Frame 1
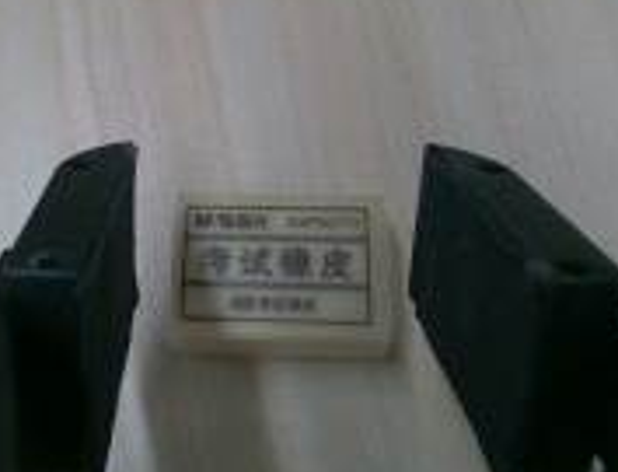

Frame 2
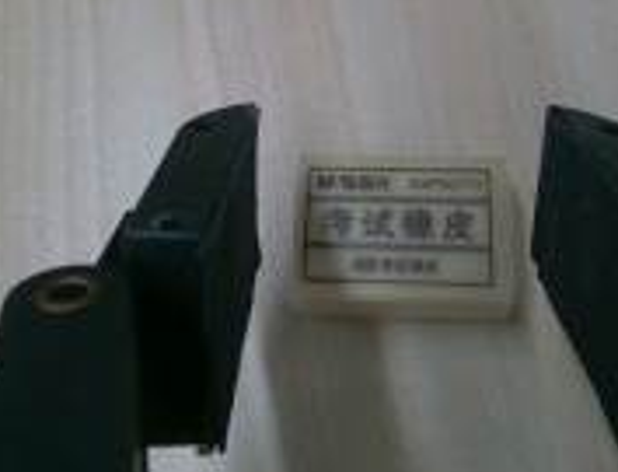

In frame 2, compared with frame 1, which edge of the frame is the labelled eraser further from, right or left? Left.
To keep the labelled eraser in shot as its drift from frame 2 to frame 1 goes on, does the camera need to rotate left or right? Left.
